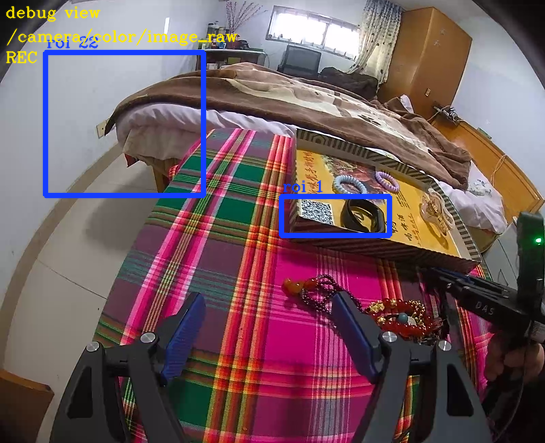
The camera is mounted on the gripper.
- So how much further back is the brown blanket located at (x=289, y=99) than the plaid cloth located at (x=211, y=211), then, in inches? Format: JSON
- {"estimate_in": 20.8}
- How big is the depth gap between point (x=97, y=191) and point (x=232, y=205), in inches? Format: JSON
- {"estimate_in": 25.3}
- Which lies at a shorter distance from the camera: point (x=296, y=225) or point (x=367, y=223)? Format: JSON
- {"estimate": "point (x=296, y=225)"}
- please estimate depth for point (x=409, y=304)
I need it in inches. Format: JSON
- {"estimate_in": 6.8}
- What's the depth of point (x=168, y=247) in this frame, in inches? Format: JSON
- {"estimate_in": 6.9}
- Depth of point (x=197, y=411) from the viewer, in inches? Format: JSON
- {"estimate_in": 3.8}
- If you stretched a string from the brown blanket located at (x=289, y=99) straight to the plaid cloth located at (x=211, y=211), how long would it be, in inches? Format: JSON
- {"estimate_in": 30.9}
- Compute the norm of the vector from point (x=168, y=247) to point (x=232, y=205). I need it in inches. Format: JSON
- {"estimate_in": 3.3}
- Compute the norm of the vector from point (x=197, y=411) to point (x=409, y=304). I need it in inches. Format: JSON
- {"estimate_in": 8.3}
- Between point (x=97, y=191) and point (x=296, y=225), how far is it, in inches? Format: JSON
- {"estimate_in": 48.8}
